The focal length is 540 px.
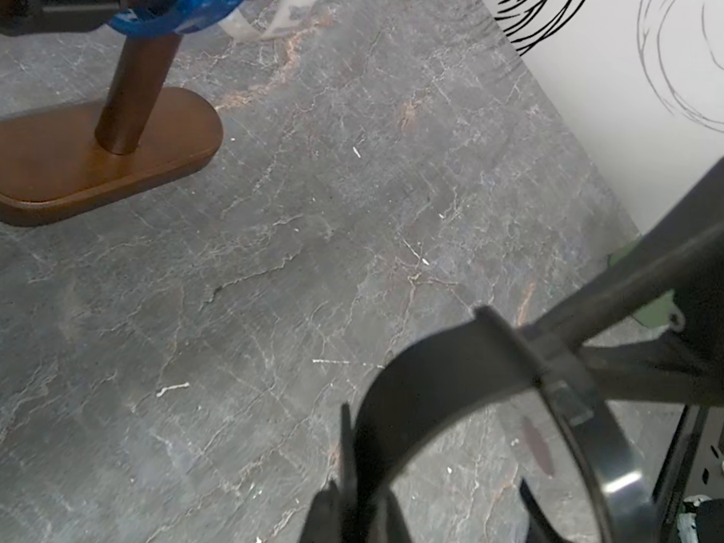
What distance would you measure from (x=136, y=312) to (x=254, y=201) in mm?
95

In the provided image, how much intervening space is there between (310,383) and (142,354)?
89 millimetres

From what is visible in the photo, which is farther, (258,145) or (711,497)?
(711,497)

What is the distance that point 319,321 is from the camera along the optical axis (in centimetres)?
31.4

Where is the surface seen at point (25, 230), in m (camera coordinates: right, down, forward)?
(-0.152, -0.018, 0.239)

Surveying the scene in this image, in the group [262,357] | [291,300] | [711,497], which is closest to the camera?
[262,357]

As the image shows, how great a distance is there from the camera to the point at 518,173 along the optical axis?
50.9 centimetres

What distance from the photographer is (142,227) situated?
0.271 metres

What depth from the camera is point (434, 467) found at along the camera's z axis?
0.324 meters

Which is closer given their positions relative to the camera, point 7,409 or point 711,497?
point 7,409

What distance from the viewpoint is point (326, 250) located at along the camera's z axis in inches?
13.23

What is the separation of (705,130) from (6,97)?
64.7cm

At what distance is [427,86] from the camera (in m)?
0.476

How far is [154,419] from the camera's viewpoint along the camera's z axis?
0.798ft

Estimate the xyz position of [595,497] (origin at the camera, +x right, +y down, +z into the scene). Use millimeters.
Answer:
(35, 31, 86)

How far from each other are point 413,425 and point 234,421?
19.5cm

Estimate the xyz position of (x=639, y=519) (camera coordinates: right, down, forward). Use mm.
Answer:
(41, 34, 86)

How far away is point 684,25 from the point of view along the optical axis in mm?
559

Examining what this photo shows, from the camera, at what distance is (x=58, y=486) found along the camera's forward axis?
0.215m

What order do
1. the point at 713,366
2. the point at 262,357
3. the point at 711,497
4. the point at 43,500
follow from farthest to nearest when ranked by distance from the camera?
the point at 711,497, the point at 262,357, the point at 43,500, the point at 713,366

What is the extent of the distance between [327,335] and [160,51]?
0.168m

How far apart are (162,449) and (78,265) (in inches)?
3.43

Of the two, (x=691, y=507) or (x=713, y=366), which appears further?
(x=691, y=507)
